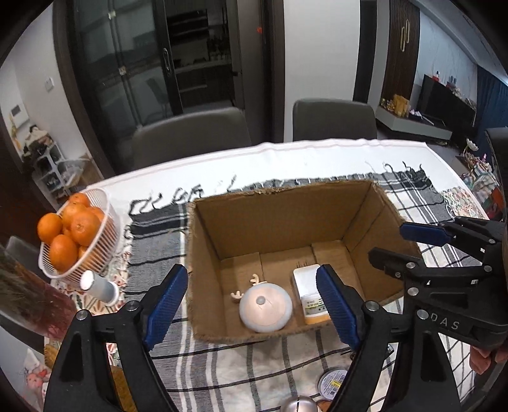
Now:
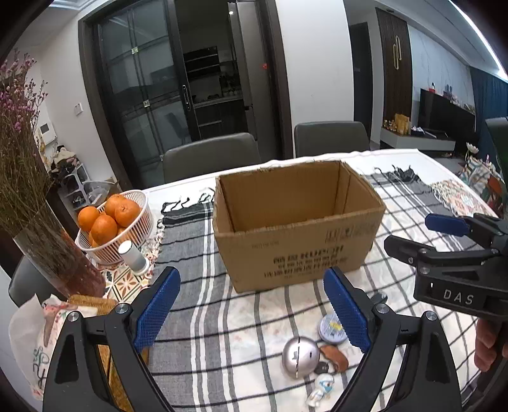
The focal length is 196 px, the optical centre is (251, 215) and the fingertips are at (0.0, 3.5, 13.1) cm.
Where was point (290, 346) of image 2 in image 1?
[288, 404]
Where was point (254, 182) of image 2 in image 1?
[245, 205]
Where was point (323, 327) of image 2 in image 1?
[324, 387]
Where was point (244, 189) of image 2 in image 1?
[231, 213]
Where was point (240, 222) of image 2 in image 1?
[225, 251]
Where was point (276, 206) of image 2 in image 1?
[275, 232]
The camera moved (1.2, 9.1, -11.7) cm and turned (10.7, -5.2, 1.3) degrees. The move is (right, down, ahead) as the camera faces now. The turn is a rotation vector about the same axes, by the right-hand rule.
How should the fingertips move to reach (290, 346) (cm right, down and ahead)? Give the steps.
Same point in image 1: (288, 404)
Lens distortion: too large to triangulate
Estimated depth ≈ 21.4 cm
Right of the camera ≈ 5.2 cm
Down from the camera ≈ 17.4 cm
From the fingertips = (right, down, depth) − fingertips = (5.2, 17.4, 21.4) − (0.0, 3.5, 13.1) = (5.2, 13.9, 8.3) cm
Would the fingertips close on that exact spot? no
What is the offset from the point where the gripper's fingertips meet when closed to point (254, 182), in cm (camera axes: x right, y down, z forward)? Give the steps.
Same point in image 1: (245, 205)
Lens distortion: small
Without the rotation = (245, 205) rotated by (-10.7, 5.2, -1.3) degrees = (263, 242)
Parallax in y = 242 − 182 = 60 px
Pixels from centre = 242 − 215 = 27 px
Depth = (focal length × move down − pixels from centre × move ahead) / parallax = (196 × 9.1 − 27 × (-11.7)) / 60 = (1783.6 − (-315.9)) / 60 = 2099.5 / 60 = 35.0 cm
Right of the camera = (x − centre x) × depth / focal length = (254 − 251) × 35.0 / 196 = 0.5 cm
Down from the camera = (y − centre y) × depth / focal length = (182 − 215) × 35.0 / 196 = -5.9 cm
From the fingertips = (right, down, depth) − fingertips = (0.5, -5.9, 35.0) − (0.0, 3.5, 13.1) = (0.5, -9.4, 21.9) cm
Would the fingertips close on that exact spot? no
